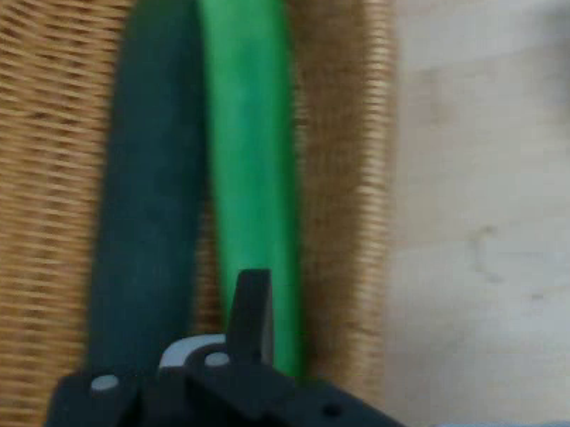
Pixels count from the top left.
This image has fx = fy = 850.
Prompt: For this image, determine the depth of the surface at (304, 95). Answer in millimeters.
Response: Approx. 321 mm

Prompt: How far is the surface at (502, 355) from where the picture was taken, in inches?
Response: Approx. 11.7 in

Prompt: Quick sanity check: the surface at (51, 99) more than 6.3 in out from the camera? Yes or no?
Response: Yes

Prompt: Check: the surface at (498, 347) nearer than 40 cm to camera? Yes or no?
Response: Yes

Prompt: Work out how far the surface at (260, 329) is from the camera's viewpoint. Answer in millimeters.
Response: Approx. 150 mm

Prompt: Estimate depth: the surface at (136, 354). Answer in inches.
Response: Approx. 10.9 in

